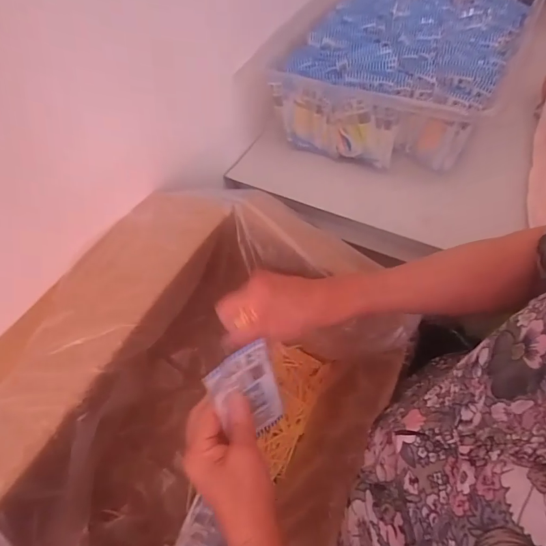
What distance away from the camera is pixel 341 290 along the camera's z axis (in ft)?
1.253

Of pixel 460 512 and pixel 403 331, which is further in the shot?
pixel 403 331

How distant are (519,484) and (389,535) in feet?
0.416

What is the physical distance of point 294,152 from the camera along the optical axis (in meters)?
0.644

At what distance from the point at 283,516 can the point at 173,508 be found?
0.219 m

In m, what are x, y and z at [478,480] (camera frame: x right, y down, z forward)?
(0.123, 0.124, 0.221)

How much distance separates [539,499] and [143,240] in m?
0.392

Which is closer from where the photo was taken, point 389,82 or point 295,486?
point 295,486

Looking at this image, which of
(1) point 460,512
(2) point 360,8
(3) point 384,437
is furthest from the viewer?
(2) point 360,8

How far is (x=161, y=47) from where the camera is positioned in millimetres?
718

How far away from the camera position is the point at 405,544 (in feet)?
0.870

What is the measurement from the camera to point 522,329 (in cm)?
26.8

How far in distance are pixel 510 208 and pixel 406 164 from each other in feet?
0.506

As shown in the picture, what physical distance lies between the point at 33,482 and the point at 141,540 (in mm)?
272

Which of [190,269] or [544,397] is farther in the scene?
[190,269]

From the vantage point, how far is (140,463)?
523mm

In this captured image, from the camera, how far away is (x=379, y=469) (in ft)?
1.036

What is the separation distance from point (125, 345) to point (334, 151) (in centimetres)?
42.7

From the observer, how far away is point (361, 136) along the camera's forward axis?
564mm

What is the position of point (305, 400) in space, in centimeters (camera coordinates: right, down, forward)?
(5.0, 19.5, 58.1)

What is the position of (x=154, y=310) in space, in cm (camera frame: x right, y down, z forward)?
(-11.1, 3.6, 37.0)

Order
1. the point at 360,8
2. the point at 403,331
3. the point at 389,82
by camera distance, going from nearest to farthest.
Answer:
the point at 403,331
the point at 389,82
the point at 360,8

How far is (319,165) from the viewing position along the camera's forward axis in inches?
24.53
